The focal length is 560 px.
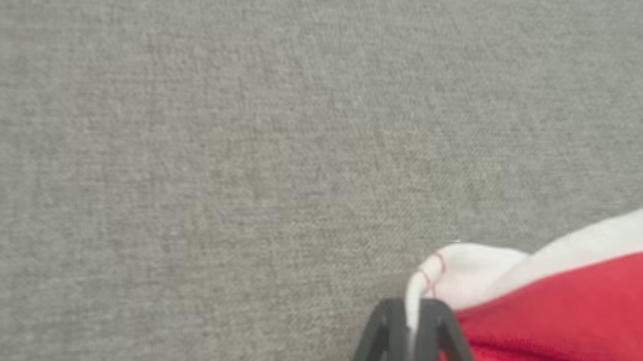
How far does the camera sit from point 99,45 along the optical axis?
148mm

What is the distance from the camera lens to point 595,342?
103 mm

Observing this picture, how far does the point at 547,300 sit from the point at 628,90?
10.5 centimetres

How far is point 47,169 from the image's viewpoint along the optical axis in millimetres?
123

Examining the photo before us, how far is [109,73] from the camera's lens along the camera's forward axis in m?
0.14

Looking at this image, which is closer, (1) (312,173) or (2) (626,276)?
(2) (626,276)

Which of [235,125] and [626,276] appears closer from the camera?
[626,276]

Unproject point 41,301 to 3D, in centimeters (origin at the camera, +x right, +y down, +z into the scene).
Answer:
(-4.8, 2.1, 10.4)

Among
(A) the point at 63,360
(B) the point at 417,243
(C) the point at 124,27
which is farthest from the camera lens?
(C) the point at 124,27

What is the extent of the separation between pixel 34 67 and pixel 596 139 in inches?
5.68

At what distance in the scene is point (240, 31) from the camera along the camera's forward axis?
0.526 feet

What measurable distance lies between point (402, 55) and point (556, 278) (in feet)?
0.27

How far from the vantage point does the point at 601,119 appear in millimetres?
163

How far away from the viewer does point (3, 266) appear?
0.11m

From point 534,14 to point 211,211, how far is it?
138mm

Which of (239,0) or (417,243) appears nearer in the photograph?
(417,243)

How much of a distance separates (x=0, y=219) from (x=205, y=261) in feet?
0.12

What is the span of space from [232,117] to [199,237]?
3.4 centimetres

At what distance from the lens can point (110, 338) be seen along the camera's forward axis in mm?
102

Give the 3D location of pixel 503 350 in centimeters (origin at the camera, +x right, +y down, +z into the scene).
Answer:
(3.7, 3.5, 10.7)

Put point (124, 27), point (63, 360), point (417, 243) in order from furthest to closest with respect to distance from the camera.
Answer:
point (124, 27), point (417, 243), point (63, 360)

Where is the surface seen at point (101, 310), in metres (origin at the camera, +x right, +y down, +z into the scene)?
(-0.039, 0.023, 0.105)

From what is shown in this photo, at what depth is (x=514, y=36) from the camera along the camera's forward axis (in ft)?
0.60
